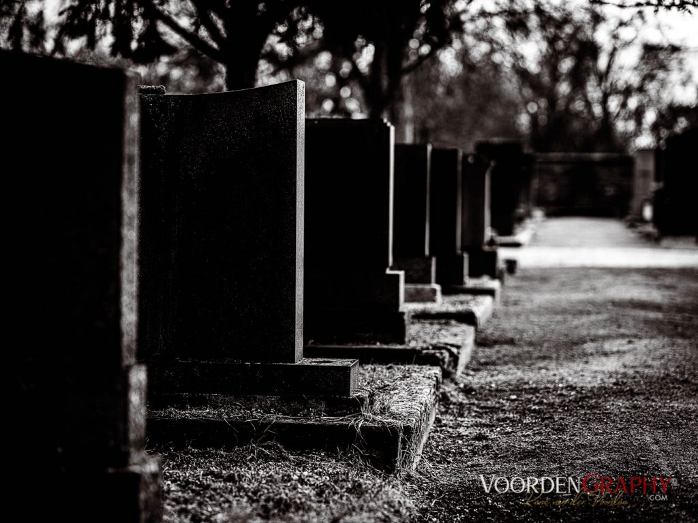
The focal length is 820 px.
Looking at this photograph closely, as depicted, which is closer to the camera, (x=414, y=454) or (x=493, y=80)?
(x=414, y=454)

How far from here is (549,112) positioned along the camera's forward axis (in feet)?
124

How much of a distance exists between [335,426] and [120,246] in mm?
1366

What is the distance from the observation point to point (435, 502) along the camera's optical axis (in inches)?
117

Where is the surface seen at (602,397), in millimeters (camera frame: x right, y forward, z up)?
(1378, 4430, -738)

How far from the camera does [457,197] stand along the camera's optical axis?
23.6 ft

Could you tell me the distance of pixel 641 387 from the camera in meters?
4.62

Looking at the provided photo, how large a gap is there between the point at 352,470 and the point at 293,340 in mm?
641

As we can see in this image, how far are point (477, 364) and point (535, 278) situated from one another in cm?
537

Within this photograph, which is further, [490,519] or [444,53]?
[444,53]

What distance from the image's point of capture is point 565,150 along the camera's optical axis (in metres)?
38.7

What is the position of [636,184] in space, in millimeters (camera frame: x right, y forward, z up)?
(9848, 27906, 2622)

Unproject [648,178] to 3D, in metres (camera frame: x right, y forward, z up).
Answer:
(10.01, 27.28, 2.77)

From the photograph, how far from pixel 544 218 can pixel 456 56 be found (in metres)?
15.3

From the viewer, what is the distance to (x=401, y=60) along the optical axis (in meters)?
11.5

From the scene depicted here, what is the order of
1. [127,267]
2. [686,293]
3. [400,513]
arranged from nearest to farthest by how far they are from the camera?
[127,267] < [400,513] < [686,293]

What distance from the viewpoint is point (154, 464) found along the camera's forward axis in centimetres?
220

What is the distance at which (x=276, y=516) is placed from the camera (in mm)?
2512

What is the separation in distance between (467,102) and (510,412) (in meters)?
17.5

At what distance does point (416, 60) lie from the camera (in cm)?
1084

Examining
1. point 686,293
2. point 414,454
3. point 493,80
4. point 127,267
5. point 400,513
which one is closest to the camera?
point 127,267

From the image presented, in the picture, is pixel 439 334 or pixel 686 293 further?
pixel 686 293

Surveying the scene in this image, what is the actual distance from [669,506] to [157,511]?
179 centimetres
